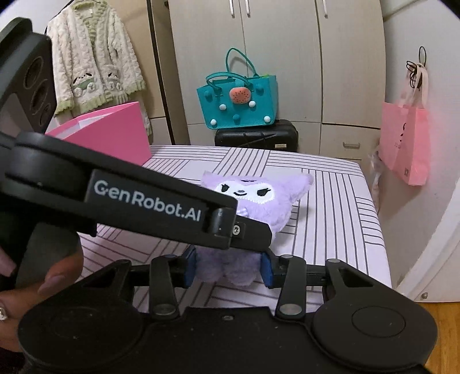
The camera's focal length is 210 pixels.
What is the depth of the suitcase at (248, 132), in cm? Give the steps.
Physical size ≈ 33.4 cm
Opposite edges: (216, 130), (298, 136)
Size in pixels = √((298 − 216)² + (136 − 130)²) = 82 px
Depth = focal length × physical size / size in pixels = 210 × 33.4 / 82 = 85.5 cm
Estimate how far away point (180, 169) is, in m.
0.320
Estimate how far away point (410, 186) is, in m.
0.566
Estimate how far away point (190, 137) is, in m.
1.101
